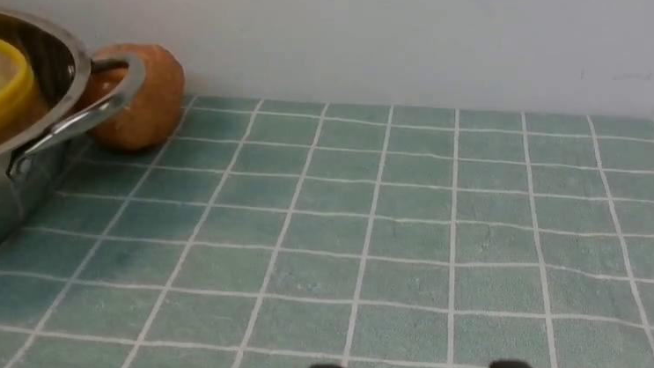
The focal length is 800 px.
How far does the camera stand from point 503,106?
0.556m

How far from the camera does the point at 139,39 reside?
0.575 metres

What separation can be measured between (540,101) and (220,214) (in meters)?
0.241

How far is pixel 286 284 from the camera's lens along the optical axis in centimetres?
39.6

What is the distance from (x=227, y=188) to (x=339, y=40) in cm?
14.1

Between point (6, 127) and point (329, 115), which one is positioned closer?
point (6, 127)

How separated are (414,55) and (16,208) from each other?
0.270m

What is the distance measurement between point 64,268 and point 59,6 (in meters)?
0.235

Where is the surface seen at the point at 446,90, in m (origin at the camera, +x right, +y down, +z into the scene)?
(0.084, -0.066, 0.556)

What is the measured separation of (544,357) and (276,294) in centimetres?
13.1

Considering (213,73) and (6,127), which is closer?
(6,127)

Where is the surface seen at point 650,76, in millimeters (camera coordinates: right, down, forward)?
(217, -73, 525)

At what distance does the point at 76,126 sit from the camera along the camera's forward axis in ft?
1.331

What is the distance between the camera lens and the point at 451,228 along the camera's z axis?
1.440 ft

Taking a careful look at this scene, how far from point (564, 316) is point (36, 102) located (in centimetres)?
29.9

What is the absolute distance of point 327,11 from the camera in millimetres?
540

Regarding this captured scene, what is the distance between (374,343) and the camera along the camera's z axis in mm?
358

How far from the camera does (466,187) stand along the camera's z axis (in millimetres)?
475

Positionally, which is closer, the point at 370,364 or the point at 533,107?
the point at 370,364

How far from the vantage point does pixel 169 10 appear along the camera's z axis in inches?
22.07

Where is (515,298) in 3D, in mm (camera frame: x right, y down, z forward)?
(92, 56, 383)
